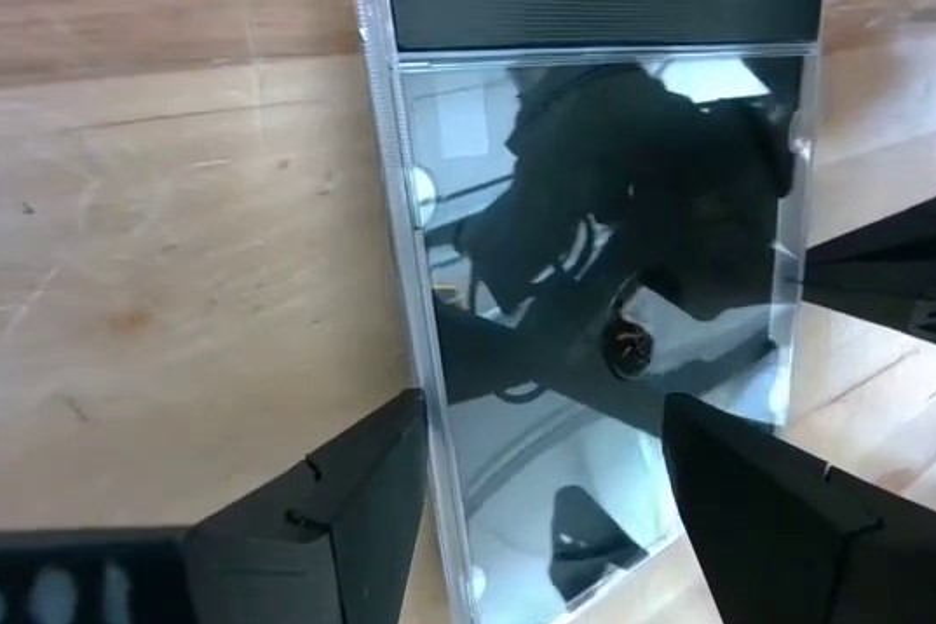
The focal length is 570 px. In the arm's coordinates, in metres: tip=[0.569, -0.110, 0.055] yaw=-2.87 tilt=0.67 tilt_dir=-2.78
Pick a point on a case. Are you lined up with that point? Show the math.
Case: pixel (595, 124)
Spot straight below the gripper: (489, 383)
Offset right in the image ~ 0.028 m
Offset up in the image ~ 0.056 m
Image right, in the arm's axes = (cos(yaw), sin(yaw)) = (cos(-2.87), sin(-2.87)) = (-0.963, -0.268)
Image up, in the arm's axes = (-sin(yaw), cos(yaw)) = (0.268, -0.963)
Move = offset right * image right + offset up * image up = 0.028 * (-0.963, -0.268) + 0.056 * (0.268, -0.963) = (-0.012, -0.061) m
Target = tip + move = (0.569, -0.110) + (-0.012, -0.061) = (0.557, -0.171) m
Length of the move = sqrt((-0.012)**2 + (-0.061)**2) = 0.062 m
Lined up (within 0.02 m)? 0.062 >= 0.02, so no
